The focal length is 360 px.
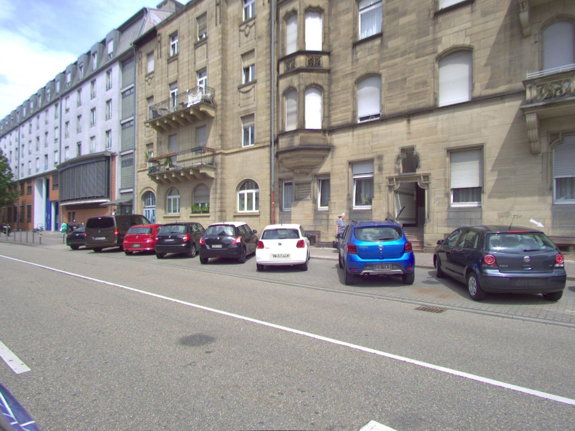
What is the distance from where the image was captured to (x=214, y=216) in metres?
21.7

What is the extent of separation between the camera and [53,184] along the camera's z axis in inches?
1699

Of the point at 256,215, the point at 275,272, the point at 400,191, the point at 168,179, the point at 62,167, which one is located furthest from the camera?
the point at 62,167

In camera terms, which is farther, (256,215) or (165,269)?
(256,215)

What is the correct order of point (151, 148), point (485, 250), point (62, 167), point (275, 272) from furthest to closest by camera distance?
point (62, 167), point (151, 148), point (275, 272), point (485, 250)

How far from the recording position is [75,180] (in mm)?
35065

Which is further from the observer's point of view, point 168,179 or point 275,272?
point 168,179

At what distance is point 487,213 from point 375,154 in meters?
4.85

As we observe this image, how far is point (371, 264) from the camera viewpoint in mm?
8512

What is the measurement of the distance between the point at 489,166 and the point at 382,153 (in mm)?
4057

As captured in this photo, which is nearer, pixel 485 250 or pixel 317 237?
pixel 485 250

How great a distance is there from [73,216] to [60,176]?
5061 millimetres

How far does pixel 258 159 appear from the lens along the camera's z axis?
1988cm

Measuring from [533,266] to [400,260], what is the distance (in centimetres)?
260

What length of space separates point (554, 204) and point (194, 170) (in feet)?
58.0

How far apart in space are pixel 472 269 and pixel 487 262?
759mm

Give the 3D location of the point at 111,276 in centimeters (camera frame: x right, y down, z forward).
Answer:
(-522, 177, 1056)

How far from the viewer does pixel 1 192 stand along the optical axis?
45.3m

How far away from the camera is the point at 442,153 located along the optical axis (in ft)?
44.3

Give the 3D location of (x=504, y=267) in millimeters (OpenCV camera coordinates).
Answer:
(4132, 969, 6902)

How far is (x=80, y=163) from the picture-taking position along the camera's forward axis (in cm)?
3421

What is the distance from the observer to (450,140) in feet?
43.7

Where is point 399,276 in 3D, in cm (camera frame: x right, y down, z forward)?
(282, 150, 910)
